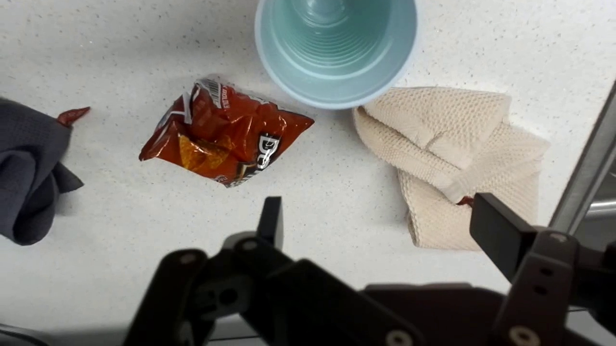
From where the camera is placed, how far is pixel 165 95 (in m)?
0.367

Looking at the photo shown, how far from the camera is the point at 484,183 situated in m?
0.427

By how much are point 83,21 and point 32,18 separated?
4.4 centimetres

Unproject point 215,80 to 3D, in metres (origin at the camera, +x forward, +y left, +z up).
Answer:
(0.358, 0.096, 0.094)

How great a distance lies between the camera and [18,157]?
14.72 inches

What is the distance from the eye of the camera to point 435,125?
0.359m

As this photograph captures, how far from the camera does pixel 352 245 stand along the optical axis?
1.713 feet

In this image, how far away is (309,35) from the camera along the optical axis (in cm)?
27.6

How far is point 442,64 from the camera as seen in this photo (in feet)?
1.156

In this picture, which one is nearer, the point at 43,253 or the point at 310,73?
the point at 310,73

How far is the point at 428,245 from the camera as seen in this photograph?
445 millimetres

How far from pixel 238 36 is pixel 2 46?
0.223 meters

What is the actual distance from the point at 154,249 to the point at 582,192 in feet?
1.952

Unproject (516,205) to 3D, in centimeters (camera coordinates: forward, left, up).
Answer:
(45.5, -26.6, -4.3)

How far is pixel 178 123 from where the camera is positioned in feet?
1.038

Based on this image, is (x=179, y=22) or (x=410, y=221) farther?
(x=410, y=221)

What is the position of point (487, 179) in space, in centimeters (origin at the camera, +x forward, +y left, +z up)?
(42.2, -21.2, -0.7)

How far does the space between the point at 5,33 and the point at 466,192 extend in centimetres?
50.2

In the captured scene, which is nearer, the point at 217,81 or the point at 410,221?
the point at 217,81

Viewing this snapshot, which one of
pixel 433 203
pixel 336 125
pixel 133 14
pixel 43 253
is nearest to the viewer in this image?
pixel 133 14

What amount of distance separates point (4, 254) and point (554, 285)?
675mm

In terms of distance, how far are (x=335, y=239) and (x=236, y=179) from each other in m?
0.218

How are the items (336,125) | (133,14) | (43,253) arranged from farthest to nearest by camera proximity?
1. (43,253)
2. (336,125)
3. (133,14)
